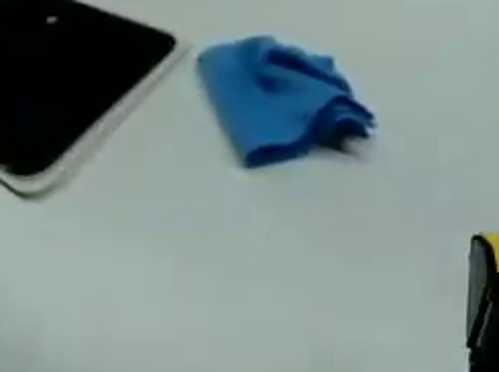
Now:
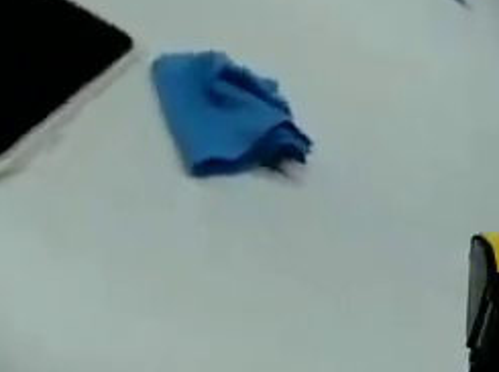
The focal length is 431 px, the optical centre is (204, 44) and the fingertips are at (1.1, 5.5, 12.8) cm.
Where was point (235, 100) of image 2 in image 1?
[287, 82]
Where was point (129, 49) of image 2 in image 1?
[172, 48]
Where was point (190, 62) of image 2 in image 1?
[237, 50]
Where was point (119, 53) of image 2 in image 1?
[162, 54]
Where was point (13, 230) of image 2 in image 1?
[59, 241]
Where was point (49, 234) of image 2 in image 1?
[102, 242]
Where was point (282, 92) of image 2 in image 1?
[337, 68]
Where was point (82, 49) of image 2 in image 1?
[124, 56]
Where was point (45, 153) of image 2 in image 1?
[93, 162]
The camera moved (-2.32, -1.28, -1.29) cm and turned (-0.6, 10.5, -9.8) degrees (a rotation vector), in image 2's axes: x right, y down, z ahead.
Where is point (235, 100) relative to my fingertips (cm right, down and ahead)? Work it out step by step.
Match in image 1: (287, 82)
Lens distortion: small
Corrected for the turn = (287, 82) rotated by (0.6, -10.5, 9.8) degrees = (200, 84)
Shift in x = 200 - 235 = -35 px
Pixels from centre = 200 - 204 = -4 px
Depth = (focal length × move right - pixels from centre × move ahead) / shift = (431 × (-2.32) - (-4) × (-1.29)) / (-35) = (-999.92 - 5.16) / (-35) = -1005.08 / (-35) = 28.7 cm
Right of the camera = (x - centre x) × depth / focal length = (235 - 204) × 28.7 / 431 = 2.1 cm
Down from the camera = (y - centre y) × depth / focal length = (100 - 44) × 28.7 / 431 = 3.7 cm
From the fingertips = (right, down, depth) - fingertips = (2.1, 3.7, 28.7) - (1.1, 5.5, 12.8) = (1.0, -1.8, 15.9) cm
Would the fingertips close on that exact spot? no
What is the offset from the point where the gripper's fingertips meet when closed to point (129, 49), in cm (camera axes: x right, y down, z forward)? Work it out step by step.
Match in image 1: (172, 48)
Lens distortion: small
Corrected for the turn = (172, 48) rotated by (0.6, -10.5, 9.8) degrees = (91, 31)
Shift in x = 91 - 129 = -38 px
Pixels from centre = 91 - 204 = -113 px
Depth = (focal length × move right - pixels from centre × move ahead) / shift = (431 × (-2.32) - (-113) × (-1.29)) / (-38) = (-999.92 - 145.77) / (-38) = -1145.69 / (-38) = 30.1 cm
Right of the camera = (x - centre x) × depth / focal length = (129 - 204) × 30.1 / 431 = -5.2 cm
Down from the camera = (y - centre y) × depth / focal length = (49 - 44) × 30.1 / 431 = 0.3 cm
From the fingertips = (right, down, depth) - fingertips = (-5.2, 0.3, 30.1) - (1.1, 5.5, 12.8) = (-6.3, -5.2, 17.3) cm
Would the fingertips close on that exact spot? no
